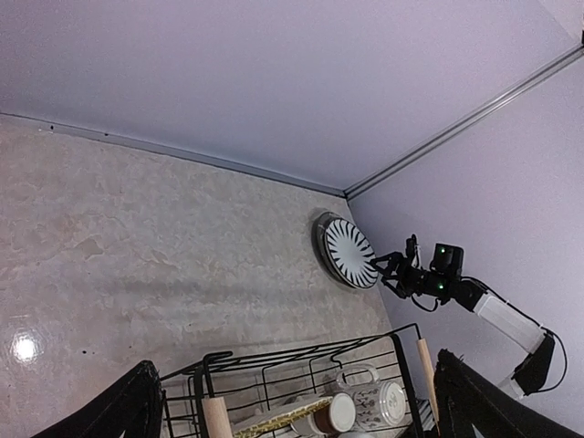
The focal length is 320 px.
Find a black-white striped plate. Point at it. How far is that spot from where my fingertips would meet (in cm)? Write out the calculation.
Where the fingertips would meet: at (296, 379), depth ≈ 9.4 cm
Black-white striped plate: at (349, 250), depth ≈ 85.5 cm
Forward = object depth - fingertip depth = 85.5 - 9.4 = 76.1 cm
Right of the fingertips ≈ 15.2 cm
Down from the fingertips ≈ 3.2 cm
Distance = √(forward² + right² + down²) = √(76.1² + 15.2² + 3.2²) = 77.7 cm
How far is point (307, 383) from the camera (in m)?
0.551
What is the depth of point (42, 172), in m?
0.363
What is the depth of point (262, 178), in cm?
75.0
